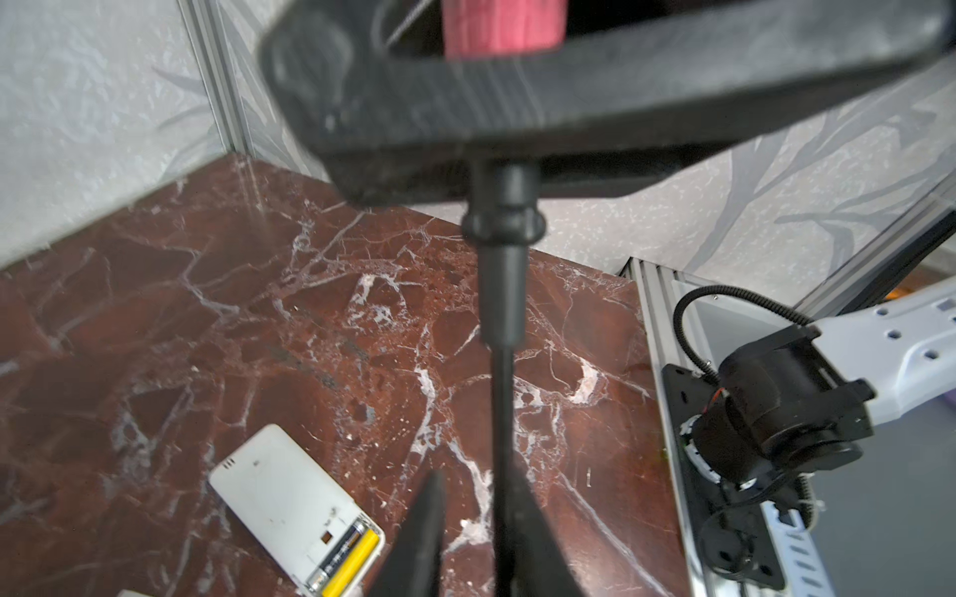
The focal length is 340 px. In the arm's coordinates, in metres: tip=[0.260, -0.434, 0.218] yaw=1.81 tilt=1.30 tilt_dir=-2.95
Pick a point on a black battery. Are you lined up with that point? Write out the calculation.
Black battery: pixel (337, 552)
Spot straight below the gripper: (473, 490)
Gap right in the picture ≈ -0.061 m
Gap up in the picture ≈ 0.025 m (measured parallel to the ground, though from here the point appears below the landing spot)
Picture right, in the arm's axes = (cos(yaw), sin(yaw)) = (cos(1.81), sin(1.81)) = (-0.237, 0.972)
Picture up, in the arm's axes = (-sin(yaw), cos(yaw)) = (-0.972, -0.237)
Move = gap right × picture right + gap up × picture up = -0.061 × (-0.237, 0.972) + 0.025 × (-0.972, -0.237) = (-0.010, -0.065) m
New position = tip + move = (0.260, -0.434) + (-0.010, -0.065) = (0.250, -0.499) m
Distance to move = √((-0.010)² + (-0.065)²) = 0.066 m
Lined up (within 0.02 m)? 0.066 ≥ 0.02, so no
